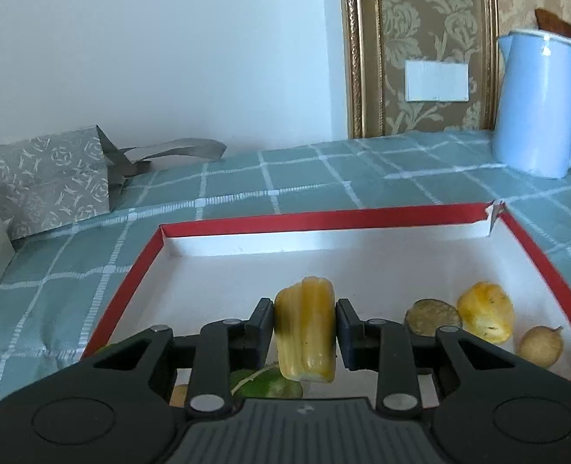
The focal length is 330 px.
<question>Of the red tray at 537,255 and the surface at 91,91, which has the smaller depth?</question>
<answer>The red tray at 537,255.</answer>
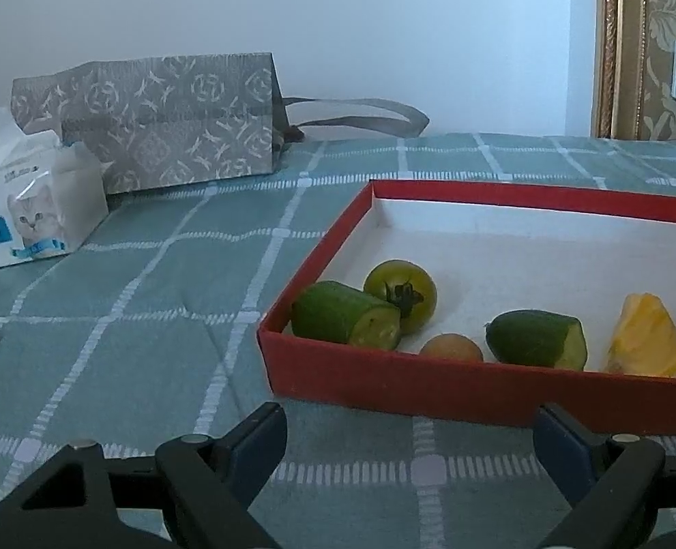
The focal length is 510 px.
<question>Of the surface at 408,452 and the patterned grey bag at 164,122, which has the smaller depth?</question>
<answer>The surface at 408,452.</answer>
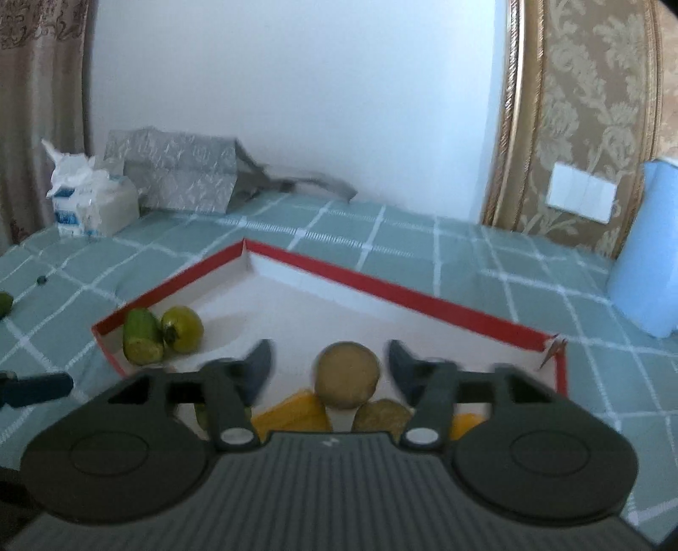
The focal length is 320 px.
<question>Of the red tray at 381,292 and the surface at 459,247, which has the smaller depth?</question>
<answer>The red tray at 381,292.</answer>
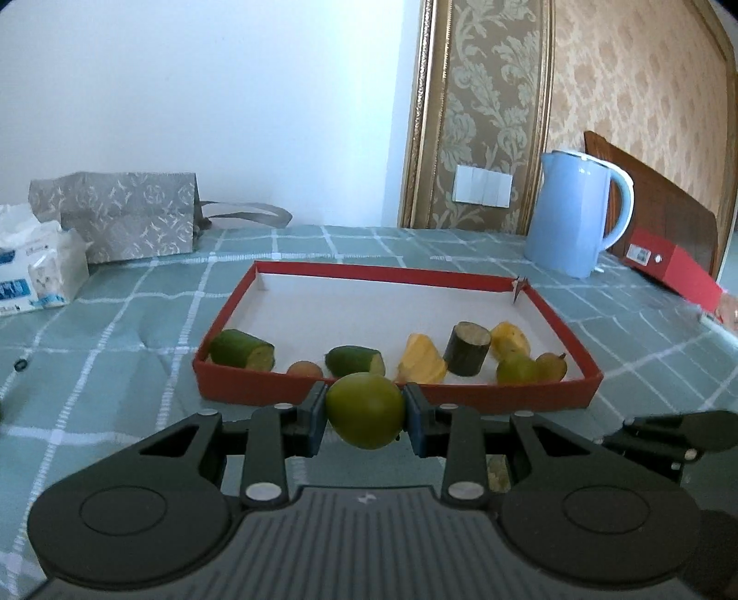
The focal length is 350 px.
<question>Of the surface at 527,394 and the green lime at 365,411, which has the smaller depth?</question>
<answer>The green lime at 365,411.</answer>
